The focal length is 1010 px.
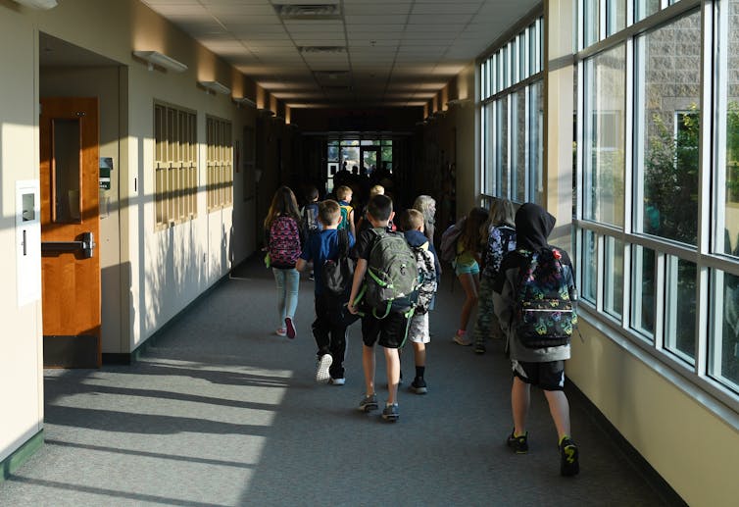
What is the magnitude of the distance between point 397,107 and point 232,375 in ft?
65.4

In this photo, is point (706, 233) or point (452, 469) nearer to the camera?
point (706, 233)

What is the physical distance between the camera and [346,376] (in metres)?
7.82

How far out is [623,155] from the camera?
6.20 m

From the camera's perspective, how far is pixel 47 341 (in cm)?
802

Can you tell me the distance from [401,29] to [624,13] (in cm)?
515

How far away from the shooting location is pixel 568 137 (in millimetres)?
7930

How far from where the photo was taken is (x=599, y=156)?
7219 millimetres

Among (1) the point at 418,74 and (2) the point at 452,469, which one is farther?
(1) the point at 418,74

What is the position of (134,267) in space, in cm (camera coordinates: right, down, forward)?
(-200, 12, 857)

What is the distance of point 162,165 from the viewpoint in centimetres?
972

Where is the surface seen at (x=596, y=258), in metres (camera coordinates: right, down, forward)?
(1.59, 0.03, 7.04)

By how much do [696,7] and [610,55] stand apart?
199 cm

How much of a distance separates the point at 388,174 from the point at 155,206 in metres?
16.6

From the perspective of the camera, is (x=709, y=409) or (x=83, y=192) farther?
(x=83, y=192)

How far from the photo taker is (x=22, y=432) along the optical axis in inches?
215

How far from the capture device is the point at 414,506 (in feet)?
15.6

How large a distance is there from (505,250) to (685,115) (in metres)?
2.87

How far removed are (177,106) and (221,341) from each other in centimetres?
267

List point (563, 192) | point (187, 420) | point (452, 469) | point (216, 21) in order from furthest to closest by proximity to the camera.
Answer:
point (216, 21) → point (563, 192) → point (187, 420) → point (452, 469)

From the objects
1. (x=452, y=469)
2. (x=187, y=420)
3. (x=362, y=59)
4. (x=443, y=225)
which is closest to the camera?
(x=452, y=469)

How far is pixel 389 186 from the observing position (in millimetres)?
19125

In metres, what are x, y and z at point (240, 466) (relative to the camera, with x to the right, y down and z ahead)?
(-0.70, 1.15, 5.43)
